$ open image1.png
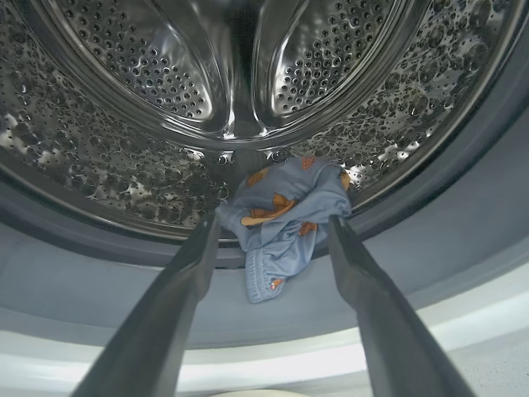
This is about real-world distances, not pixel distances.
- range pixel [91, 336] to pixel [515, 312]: 0.30 m.
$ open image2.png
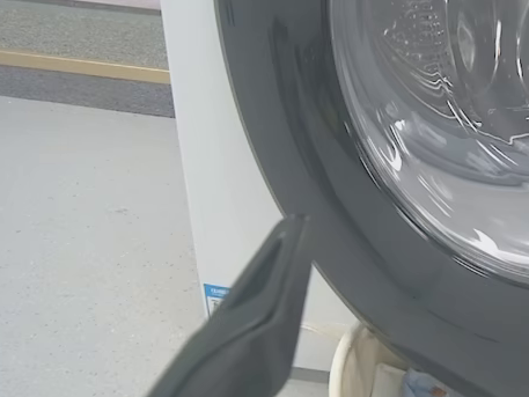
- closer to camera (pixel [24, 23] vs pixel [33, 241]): Pixel [33, 241].
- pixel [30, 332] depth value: 0.89 m.
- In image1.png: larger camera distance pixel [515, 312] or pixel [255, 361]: Pixel [255, 361].
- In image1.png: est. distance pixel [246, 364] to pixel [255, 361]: 0.01 m.
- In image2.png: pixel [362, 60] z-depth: 0.48 m.
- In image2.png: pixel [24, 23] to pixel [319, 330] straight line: 1.23 m.
